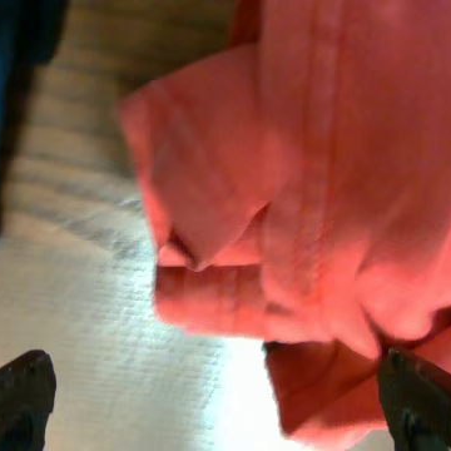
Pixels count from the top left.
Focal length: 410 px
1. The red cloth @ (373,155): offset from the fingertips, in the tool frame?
Right by 3.9 centimeters, up by 4.4 centimeters and forward by 2.6 centimeters.
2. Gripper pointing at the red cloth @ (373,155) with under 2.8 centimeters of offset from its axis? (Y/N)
N.
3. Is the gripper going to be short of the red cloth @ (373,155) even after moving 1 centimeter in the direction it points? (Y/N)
Y.
